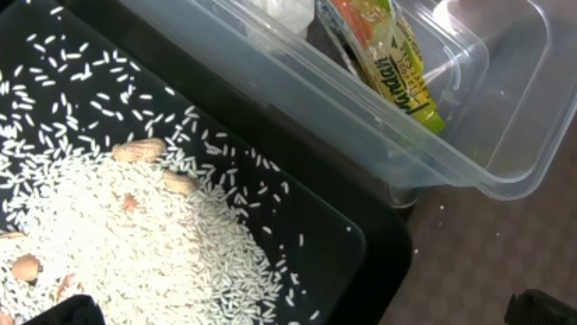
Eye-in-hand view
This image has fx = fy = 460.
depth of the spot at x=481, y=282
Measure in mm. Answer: 292 millimetres or so.
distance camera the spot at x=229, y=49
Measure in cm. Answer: Somewhere near 21.6 centimetres.
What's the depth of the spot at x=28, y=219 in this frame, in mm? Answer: I'd estimate 235 millimetres.
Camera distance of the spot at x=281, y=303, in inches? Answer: About 10.2 inches from the camera.
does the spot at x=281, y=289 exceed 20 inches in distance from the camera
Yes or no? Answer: No.
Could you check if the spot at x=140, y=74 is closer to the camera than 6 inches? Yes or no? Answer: No.
